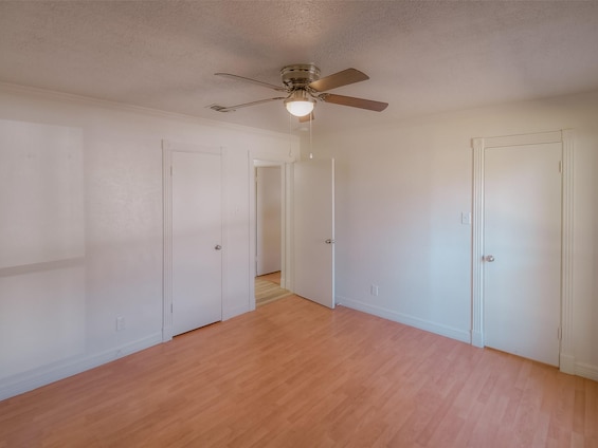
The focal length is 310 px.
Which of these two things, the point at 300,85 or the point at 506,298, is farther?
the point at 506,298

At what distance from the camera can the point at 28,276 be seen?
2336mm

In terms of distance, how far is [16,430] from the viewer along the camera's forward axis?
1956 millimetres

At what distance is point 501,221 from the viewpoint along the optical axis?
2.99 m

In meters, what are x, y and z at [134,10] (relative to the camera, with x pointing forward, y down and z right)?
(1.37, -0.98, -0.75)

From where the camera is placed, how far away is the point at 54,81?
219cm

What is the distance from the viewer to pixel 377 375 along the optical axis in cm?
262

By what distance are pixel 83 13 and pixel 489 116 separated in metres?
3.26

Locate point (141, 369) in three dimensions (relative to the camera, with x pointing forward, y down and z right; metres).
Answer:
(2.69, 1.31, -1.42)

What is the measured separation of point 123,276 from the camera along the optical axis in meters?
2.87

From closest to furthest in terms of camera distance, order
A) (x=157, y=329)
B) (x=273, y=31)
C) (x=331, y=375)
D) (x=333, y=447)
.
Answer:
(x=273, y=31) → (x=333, y=447) → (x=331, y=375) → (x=157, y=329)

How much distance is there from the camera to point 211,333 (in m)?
3.39

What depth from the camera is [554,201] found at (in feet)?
8.96

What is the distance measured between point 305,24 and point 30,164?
235 centimetres

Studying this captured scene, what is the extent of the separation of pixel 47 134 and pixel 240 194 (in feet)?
6.58

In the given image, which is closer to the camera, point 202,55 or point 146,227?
point 202,55

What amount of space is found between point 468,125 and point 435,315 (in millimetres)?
2036

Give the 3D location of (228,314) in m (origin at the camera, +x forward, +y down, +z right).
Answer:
(3.78, 1.13, -0.89)

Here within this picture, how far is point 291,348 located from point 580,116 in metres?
3.24

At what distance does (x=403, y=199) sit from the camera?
3.59m

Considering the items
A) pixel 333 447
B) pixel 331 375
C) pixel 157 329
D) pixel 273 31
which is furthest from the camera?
pixel 157 329

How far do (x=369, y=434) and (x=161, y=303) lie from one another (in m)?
2.31

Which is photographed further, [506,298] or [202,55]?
[506,298]
